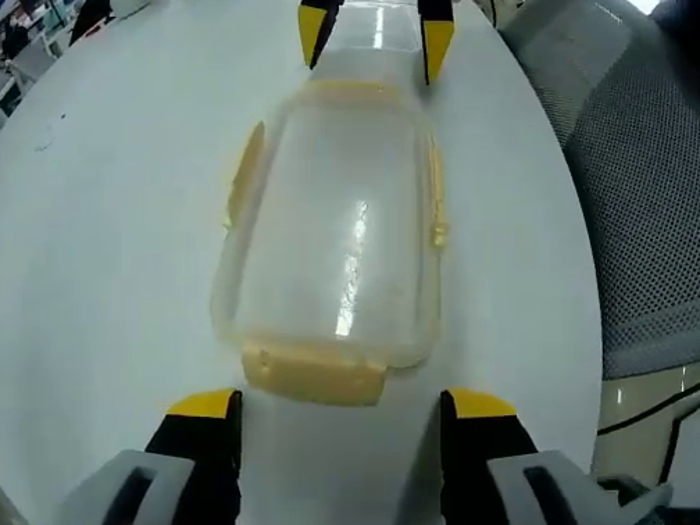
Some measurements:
how much farther is the point at (x=160, y=139) compared to the point at (x=415, y=335)
In centimetres, please. approx. 5.2 centimeters
how much farther is the point at (x=556, y=90) compared to the point at (x=296, y=442)
In centimetres, please. approx. 10.8 centimeters
Give me the range from the camera to the point at (x=421, y=259). In centimetres, please. approx. 15.0 centimeters
Report the depth value at the point at (x=145, y=124). In centimetres, please. approx. 19.9 centimeters
I want to know how far the point at (x=293, y=222) is from the camera. In centimetres, please. approx. 15.8 centimeters
Say how far the point at (x=293, y=222) is from the point at (x=556, y=90). In centimetres, please. approx. 31.9 centimeters
Taking depth into account, what's the distance between the point at (x=160, y=139) and the point at (x=421, y=259) in centimetres? approx. 22.0 centimeters
